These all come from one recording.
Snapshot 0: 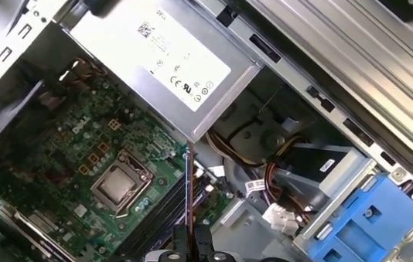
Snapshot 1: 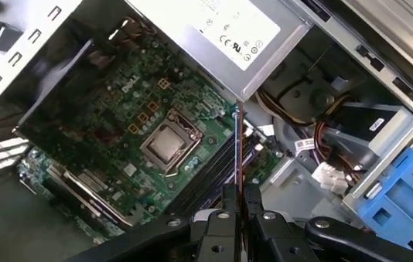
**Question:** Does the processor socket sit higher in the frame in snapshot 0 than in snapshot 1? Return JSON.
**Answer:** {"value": "no"}

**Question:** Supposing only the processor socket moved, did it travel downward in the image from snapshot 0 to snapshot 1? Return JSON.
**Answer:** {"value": "no"}

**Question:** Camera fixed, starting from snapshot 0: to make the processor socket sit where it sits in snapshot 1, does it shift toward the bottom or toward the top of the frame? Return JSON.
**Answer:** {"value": "toward the top"}

